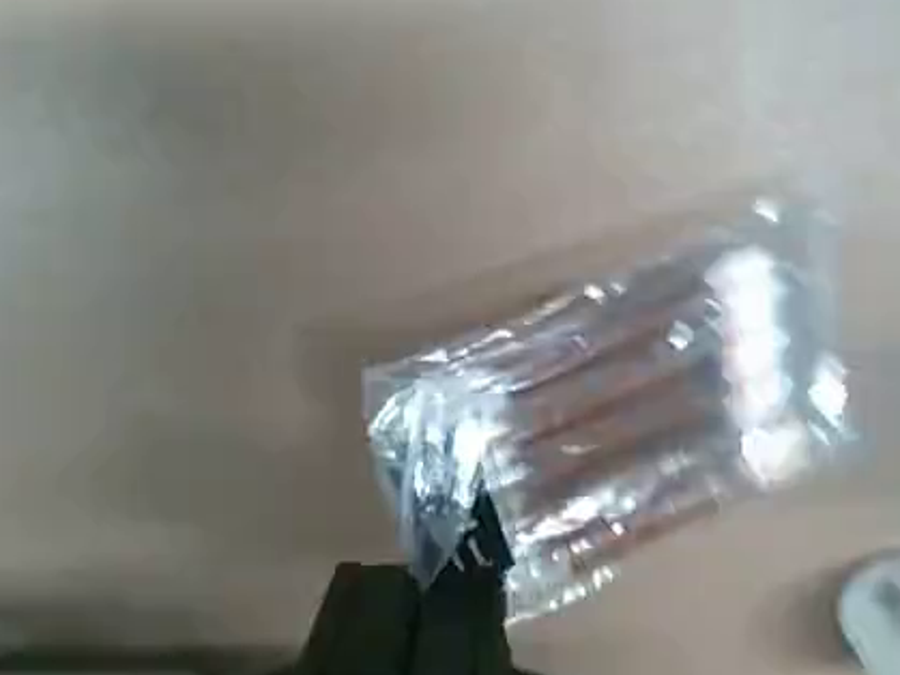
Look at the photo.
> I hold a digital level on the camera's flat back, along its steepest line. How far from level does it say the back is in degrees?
17
